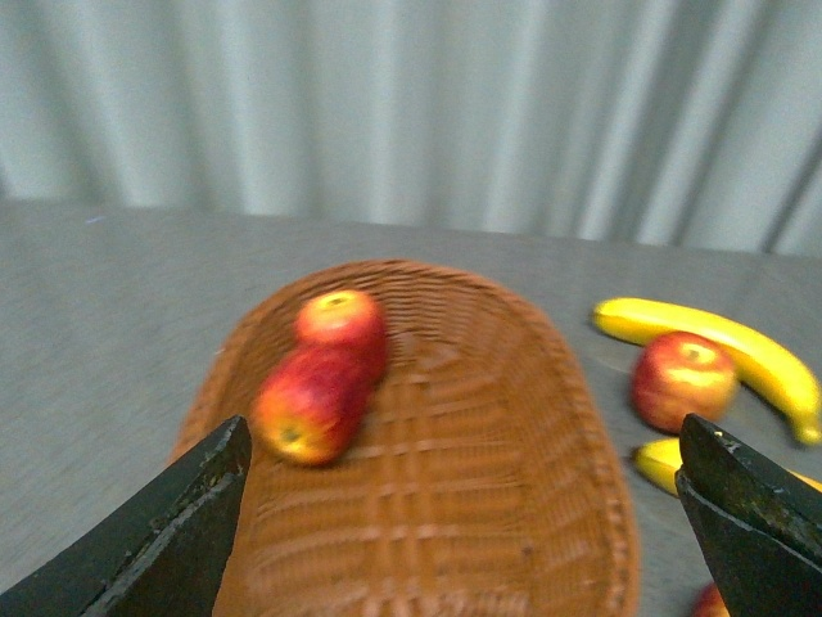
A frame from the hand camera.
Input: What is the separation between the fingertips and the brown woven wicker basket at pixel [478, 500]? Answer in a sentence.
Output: Distance is 232 mm.
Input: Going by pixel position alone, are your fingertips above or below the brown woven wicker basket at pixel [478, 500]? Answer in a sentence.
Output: The fingertips appear above the brown woven wicker basket at pixel [478, 500] in the picture.
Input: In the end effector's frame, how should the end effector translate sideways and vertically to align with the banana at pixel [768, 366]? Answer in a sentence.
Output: It's 278 mm to the right and 169 mm down in the gripper's frame.
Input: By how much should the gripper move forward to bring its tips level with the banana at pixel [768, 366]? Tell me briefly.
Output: About 254 mm along the axis.
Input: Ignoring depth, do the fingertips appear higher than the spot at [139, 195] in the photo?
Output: No.
